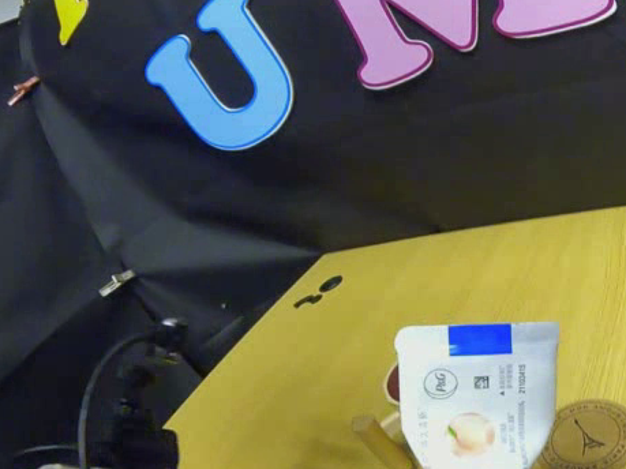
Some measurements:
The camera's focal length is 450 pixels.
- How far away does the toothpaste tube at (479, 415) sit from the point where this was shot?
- 4.2 in
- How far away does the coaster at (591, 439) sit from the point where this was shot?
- 9.8 in
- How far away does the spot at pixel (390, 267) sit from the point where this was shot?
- 31.0 in
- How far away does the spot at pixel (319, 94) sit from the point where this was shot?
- 27.4 in
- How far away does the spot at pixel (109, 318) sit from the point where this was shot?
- 42.2 in
